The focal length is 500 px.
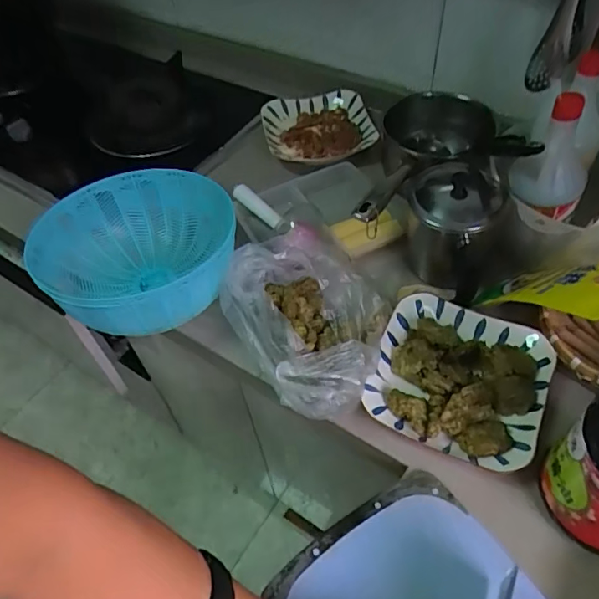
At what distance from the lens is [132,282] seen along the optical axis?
2.252 feet

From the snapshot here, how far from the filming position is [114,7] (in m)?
0.927

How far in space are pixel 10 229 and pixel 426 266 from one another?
64.0 centimetres

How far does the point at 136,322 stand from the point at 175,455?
3.461ft

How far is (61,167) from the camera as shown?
1057mm

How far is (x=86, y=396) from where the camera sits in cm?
152.5

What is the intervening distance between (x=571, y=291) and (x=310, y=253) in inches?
11.20

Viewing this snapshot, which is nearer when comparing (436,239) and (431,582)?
(431,582)

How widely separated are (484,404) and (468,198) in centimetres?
25.2

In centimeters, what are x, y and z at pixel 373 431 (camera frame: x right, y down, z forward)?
(7.9, 14.0, 52.8)

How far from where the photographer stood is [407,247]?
693mm

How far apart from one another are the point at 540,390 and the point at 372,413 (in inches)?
7.38

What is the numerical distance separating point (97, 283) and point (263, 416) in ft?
1.151

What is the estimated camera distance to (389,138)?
809 mm

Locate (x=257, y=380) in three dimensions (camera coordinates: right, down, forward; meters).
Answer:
(-0.052, 0.100, 0.614)

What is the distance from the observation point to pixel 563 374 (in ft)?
1.833

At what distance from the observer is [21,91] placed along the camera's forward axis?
3.033 ft

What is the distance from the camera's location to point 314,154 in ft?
2.784

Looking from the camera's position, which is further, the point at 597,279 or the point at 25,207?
the point at 25,207

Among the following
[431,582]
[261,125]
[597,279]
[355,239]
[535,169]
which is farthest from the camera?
[261,125]

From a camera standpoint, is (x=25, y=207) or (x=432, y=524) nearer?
(x=432, y=524)

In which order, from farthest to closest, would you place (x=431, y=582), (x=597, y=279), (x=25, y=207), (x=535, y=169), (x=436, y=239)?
(x=25, y=207)
(x=436, y=239)
(x=535, y=169)
(x=597, y=279)
(x=431, y=582)

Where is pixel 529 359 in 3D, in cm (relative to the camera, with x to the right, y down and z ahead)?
(25.6, 6.6, 55.0)
